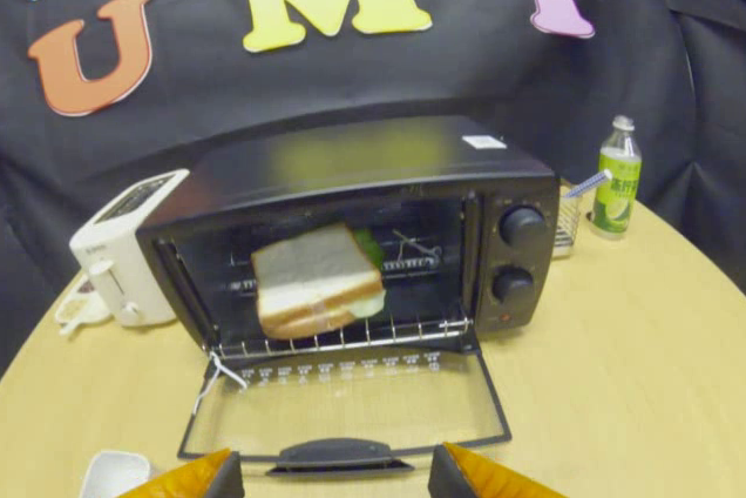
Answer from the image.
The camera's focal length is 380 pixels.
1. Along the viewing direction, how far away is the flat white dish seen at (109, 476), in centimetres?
26.6 cm
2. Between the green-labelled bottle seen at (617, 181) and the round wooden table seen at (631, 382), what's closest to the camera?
the round wooden table
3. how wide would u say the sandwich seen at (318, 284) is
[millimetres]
107 mm
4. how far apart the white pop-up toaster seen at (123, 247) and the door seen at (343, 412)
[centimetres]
30.1 cm
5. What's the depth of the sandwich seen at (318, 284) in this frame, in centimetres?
30.9 cm
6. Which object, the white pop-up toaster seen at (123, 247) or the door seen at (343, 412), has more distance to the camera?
the white pop-up toaster
